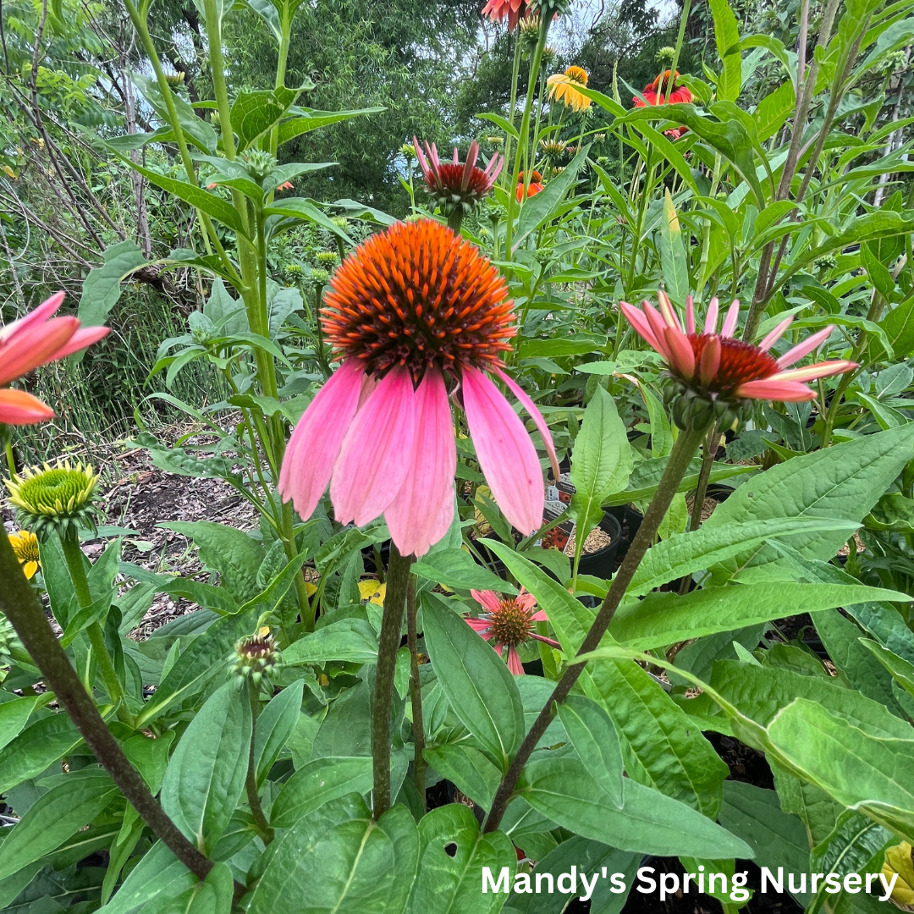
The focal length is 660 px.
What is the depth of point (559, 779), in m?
0.22
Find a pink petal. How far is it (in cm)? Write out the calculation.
Location: (426, 475)
Edge pixels: (417, 557), (438, 372)
Apparent size = √((438 - 417)² + (557 - 372)²) = 186 px
Actual size ≈ 5.2 cm
Distance from the camera = focal length · actual size / apparent size = 660 · 5.2 / 186 = 18.5 cm
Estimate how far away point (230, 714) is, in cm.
23.4
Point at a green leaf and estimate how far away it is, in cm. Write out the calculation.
Location: (728, 608)
Edge pixels: (609, 628), (909, 597)
Apparent size = √((909 - 609)² + (628 - 597)²) = 302 px
Actual size ≈ 8.8 cm
Distance from the camera = focal length · actual size / apparent size = 660 · 8.8 / 302 = 19.2 cm
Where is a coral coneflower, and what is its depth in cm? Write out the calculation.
Location: (406, 387)
Edge pixels: (403, 554), (425, 219)
Apparent size = √((425 - 403)² + (554 - 219)²) = 336 px
Actual size ≈ 10.4 cm
Distance from the camera = focal length · actual size / apparent size = 660 · 10.4 / 336 = 20.4 cm
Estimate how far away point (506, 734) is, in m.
0.23
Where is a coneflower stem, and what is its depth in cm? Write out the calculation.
Location: (603, 615)
Edge pixels: (486, 829), (702, 429)
Apparent size = √((702 - 486)² + (829 - 429)²) = 455 px
Actual size ≈ 12.8 cm
Distance from the camera = focal length · actual size / apparent size = 660 · 12.8 / 455 = 18.6 cm
